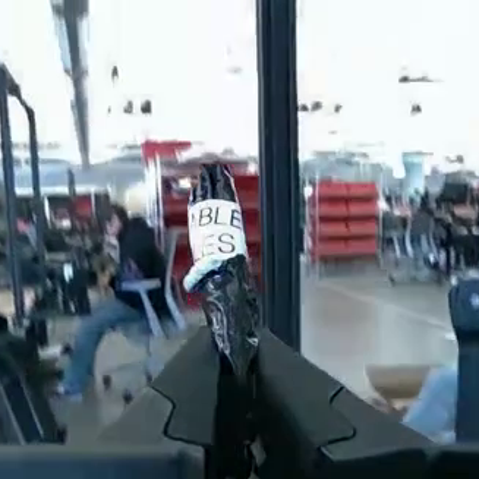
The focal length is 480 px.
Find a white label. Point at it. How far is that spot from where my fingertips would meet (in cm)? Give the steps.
Where the fingertips would meet: at (234, 350), depth ≈ 11.0 cm
White label: at (214, 214), depth ≈ 9.2 cm
Ahead = object depth - fingertip depth = 9.2 - 11.0 = -1.8 cm
Right of the fingertips ≈ -0.5 cm
Down from the fingertips ≈ -2.9 cm
Distance = √(ahead² + right² + down²) = √((-1.8)² + (-0.5)² + (-2.9)²) = 3.4 cm
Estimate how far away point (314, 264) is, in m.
5.082
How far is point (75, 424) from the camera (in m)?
2.718
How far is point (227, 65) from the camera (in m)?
4.347
